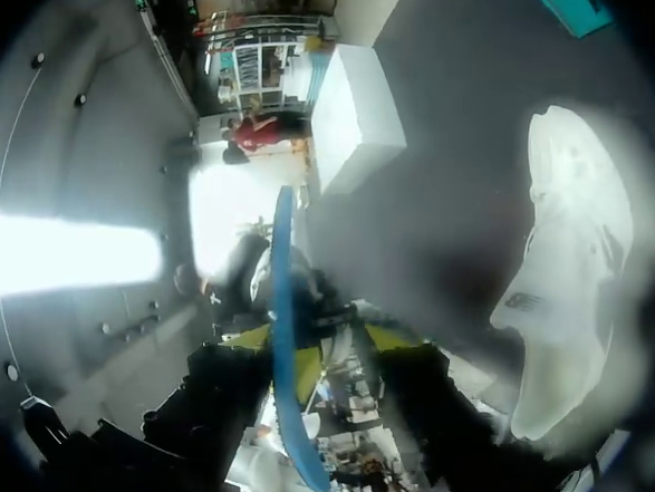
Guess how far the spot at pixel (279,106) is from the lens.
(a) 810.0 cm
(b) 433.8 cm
b
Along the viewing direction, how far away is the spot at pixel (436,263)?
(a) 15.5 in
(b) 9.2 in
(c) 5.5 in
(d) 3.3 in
a
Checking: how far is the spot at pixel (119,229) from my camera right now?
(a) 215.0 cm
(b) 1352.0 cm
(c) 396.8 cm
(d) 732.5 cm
a
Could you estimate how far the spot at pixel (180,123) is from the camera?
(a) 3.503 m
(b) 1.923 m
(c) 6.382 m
a
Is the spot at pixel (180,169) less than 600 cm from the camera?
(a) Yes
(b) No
a
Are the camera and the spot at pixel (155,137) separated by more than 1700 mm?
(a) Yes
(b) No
a
